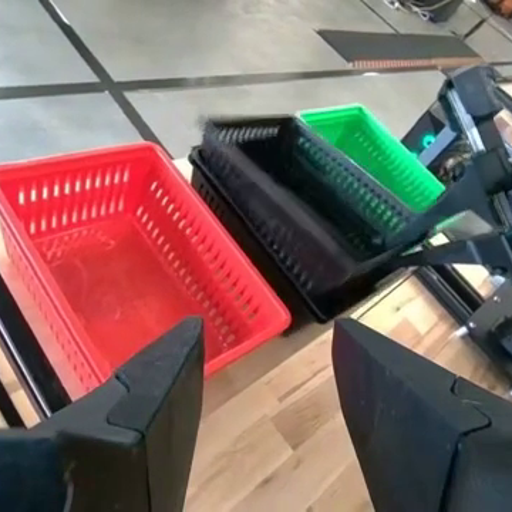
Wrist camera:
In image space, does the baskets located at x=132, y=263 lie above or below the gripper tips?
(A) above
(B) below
(A)
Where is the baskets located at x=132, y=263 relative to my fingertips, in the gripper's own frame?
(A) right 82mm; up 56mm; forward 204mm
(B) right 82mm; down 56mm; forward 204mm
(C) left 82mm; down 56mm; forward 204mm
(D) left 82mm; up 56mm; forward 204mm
(C)
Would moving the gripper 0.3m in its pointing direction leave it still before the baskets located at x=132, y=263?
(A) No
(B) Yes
(A)
